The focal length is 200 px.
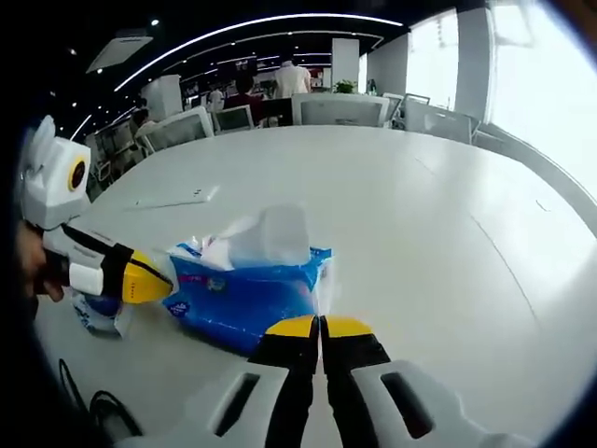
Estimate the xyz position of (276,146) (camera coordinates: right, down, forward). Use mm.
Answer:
(-116, -249, 556)

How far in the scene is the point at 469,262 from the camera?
19.8cm

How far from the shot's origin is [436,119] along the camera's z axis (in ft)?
2.77

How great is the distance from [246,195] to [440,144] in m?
0.81

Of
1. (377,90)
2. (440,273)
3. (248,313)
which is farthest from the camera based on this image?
(377,90)

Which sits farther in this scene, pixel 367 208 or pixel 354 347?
pixel 367 208

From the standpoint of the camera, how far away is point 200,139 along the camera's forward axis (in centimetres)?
82.2

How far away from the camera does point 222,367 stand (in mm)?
122

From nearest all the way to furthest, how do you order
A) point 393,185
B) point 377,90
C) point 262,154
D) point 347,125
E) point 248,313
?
1. point 248,313
2. point 393,185
3. point 262,154
4. point 347,125
5. point 377,90

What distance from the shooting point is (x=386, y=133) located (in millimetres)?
729

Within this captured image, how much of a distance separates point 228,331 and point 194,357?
0.06 meters

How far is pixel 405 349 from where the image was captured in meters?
0.13

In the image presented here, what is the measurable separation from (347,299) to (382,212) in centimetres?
15.4

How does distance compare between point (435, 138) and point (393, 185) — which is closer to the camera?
point (393, 185)

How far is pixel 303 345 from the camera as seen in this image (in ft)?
0.25

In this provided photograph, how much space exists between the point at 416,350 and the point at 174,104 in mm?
5874

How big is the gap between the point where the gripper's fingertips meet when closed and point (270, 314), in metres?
0.04

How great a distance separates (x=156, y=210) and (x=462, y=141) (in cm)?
143.4

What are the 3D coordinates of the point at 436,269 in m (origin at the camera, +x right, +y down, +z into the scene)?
(0.141, 0.048, 0.196)

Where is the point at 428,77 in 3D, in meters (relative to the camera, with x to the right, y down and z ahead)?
(1.948, -2.593, 2.219)

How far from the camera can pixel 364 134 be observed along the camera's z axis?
2.185 feet

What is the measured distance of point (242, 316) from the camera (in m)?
0.13

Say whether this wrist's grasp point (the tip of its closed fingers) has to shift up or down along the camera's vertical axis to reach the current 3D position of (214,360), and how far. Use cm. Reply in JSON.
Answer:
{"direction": "down", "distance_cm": 5.8}

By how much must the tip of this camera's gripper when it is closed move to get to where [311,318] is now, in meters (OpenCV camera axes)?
(-0.013, -0.005, -0.025)

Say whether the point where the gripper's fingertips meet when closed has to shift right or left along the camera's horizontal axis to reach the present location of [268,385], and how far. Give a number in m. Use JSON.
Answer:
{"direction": "left", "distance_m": 0.027}

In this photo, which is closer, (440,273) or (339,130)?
(440,273)

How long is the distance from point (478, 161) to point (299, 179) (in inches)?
29.58
